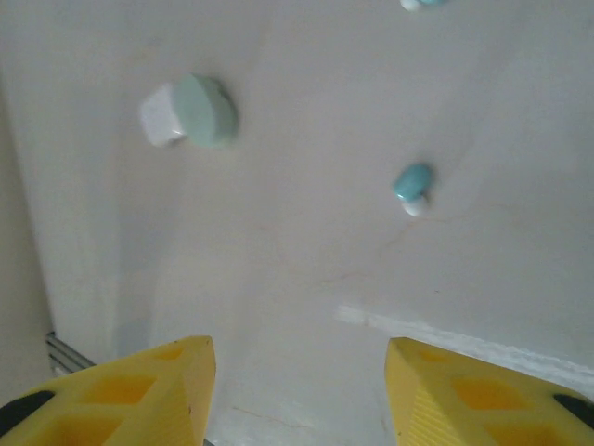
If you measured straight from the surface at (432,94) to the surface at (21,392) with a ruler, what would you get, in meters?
0.886 meters
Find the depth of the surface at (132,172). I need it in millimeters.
395 millimeters
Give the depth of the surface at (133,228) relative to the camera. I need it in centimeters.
41.8 centimeters
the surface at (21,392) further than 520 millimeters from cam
yes
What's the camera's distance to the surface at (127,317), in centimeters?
47.3 centimeters
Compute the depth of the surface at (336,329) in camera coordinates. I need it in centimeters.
26.0 centimeters
